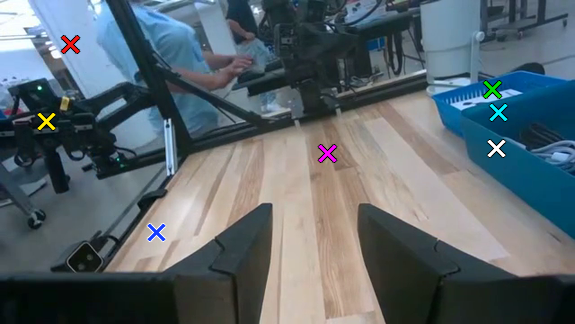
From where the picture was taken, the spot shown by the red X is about 320 cm away.
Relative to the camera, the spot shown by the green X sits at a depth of 49 cm.
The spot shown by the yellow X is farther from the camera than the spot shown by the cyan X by 28 cm.
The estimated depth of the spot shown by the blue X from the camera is 48 cm.
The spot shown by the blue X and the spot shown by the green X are 61 cm apart.
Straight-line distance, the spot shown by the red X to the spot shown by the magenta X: 387 cm.
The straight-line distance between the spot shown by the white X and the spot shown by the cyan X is 10 cm.
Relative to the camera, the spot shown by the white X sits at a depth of 33 cm.
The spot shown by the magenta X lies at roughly 55 cm from the camera.
